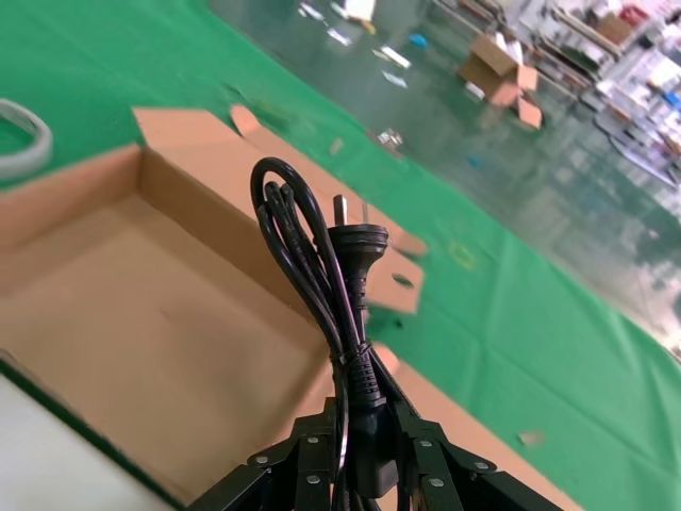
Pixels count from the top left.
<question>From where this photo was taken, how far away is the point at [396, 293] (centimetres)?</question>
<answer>39.6 centimeters</answer>
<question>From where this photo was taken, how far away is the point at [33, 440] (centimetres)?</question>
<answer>23.3 centimeters</answer>
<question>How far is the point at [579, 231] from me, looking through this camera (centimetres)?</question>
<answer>310.7 centimeters</answer>
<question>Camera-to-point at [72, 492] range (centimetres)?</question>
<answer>22.5 centimeters</answer>
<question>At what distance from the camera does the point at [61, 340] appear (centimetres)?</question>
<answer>27.4 centimeters</answer>
